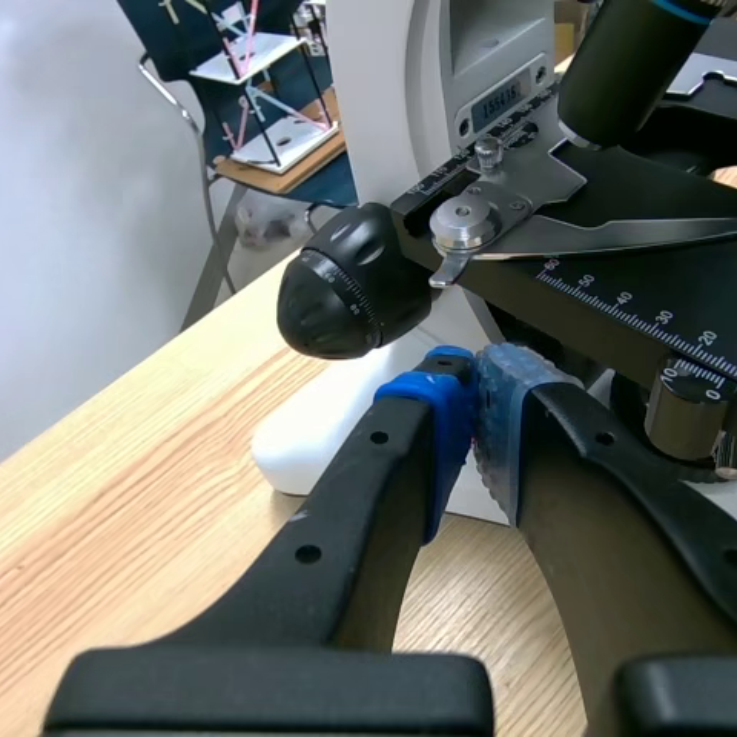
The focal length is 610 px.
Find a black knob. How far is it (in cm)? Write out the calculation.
Position in the image: (353, 283)
Edges: (311, 236), (382, 346)
Span in the image = √((382 − 311)² + (346 − 236)²) = 131 px
Real span ≈ 4.9 cm
Depth = focal length × real span / span in the image = 610 × 4.9 / 131 = 22.8 cm
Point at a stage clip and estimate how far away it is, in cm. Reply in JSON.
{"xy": [587, 229], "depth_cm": 14.6}
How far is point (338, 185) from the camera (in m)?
1.113
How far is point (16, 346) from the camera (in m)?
1.069
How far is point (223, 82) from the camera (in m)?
1.099
